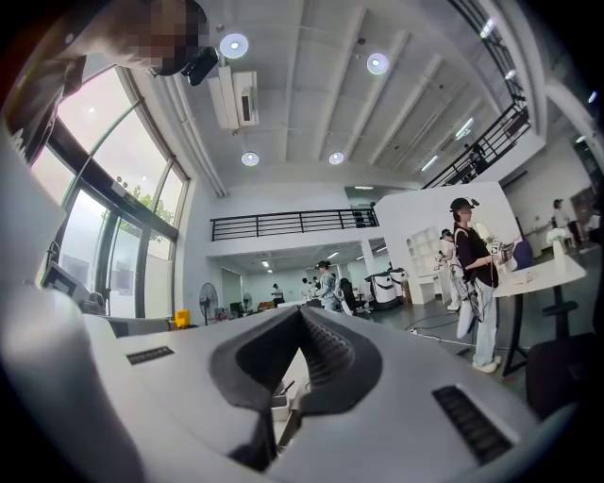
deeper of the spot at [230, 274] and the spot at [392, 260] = The spot at [230, 274].
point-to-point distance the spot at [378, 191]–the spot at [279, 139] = 18.5 feet.
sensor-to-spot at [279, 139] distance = 14.6 feet.
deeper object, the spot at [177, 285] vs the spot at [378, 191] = The spot at [378, 191].
